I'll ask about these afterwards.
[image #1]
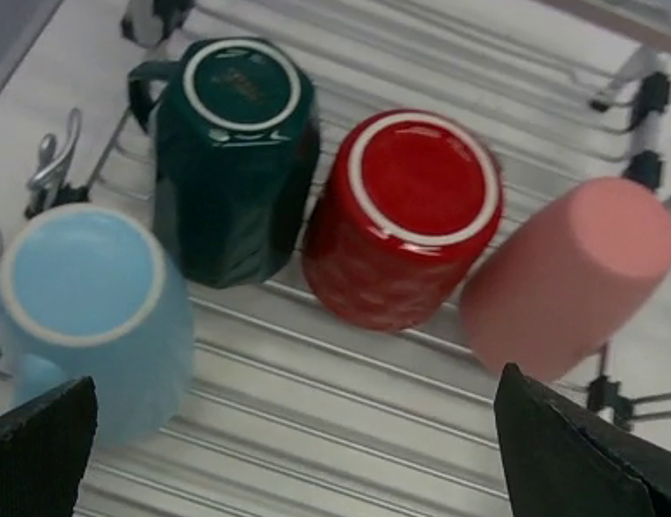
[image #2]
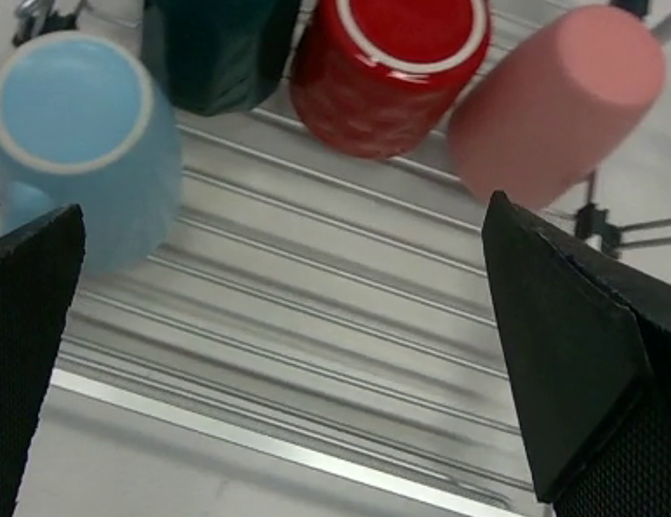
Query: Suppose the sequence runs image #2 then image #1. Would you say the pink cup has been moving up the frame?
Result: no
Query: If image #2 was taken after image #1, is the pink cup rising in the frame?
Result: yes
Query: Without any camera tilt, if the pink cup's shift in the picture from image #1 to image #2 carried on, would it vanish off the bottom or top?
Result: top
